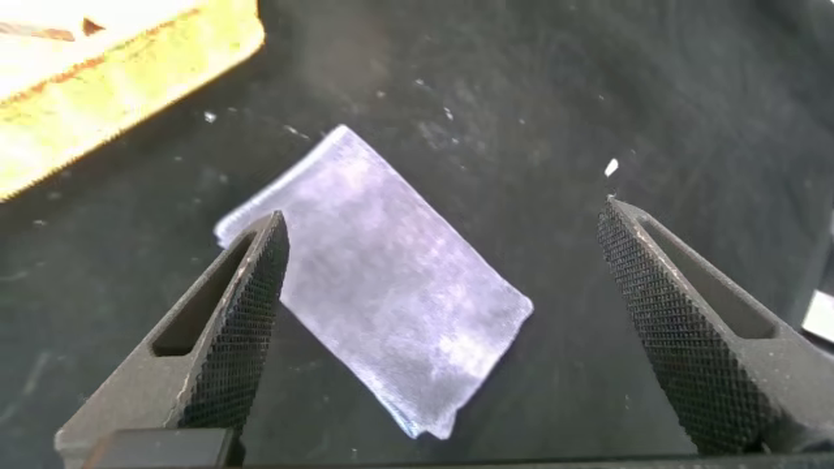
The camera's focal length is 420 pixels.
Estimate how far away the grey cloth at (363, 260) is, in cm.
26.4
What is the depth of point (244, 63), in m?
0.306
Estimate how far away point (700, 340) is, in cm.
8.0
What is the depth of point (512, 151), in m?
0.336
